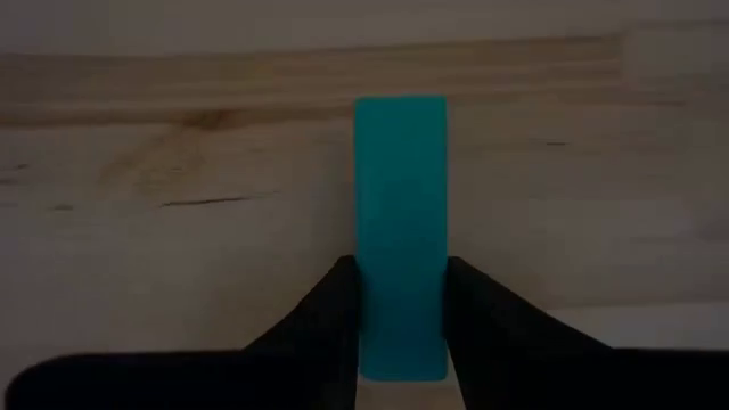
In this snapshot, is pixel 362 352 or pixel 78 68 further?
pixel 78 68

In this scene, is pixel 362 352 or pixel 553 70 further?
pixel 553 70

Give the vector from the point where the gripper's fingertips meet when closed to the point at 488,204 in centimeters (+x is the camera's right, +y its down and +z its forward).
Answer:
(2.9, -2.0, 1.0)

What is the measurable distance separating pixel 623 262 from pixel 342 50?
11.5 centimetres

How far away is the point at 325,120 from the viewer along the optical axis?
0.120m

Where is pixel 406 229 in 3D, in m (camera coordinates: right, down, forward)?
(0.010, 0.005, 0.092)

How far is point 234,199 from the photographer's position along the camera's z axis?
0.392ft

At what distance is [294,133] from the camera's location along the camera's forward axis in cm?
12.0

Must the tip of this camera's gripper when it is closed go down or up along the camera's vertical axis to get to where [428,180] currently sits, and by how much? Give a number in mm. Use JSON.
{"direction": "up", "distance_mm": 26}

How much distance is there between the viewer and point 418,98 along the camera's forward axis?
91 mm

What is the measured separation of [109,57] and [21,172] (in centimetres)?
4.7

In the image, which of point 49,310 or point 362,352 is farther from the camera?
point 49,310

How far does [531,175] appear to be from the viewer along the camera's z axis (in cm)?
12.0

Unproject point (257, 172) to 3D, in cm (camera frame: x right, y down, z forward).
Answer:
(-3.5, -1.2, 12.0)

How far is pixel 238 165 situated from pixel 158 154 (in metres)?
0.026

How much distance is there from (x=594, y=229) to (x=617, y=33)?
66 millimetres

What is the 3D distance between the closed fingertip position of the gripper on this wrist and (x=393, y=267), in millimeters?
18

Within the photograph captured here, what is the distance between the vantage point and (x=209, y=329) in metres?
0.118

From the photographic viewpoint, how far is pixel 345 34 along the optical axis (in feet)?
0.399

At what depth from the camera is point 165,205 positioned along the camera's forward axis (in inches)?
4.69

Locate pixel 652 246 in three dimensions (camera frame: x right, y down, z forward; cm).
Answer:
(9.3, 1.3, 12.0)

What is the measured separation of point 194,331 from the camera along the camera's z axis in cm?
11.8

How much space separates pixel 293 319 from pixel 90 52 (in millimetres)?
118

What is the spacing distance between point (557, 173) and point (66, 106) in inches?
6.41

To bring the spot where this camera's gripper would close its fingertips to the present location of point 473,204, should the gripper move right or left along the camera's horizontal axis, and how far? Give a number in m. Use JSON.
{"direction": "right", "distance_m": 0.024}
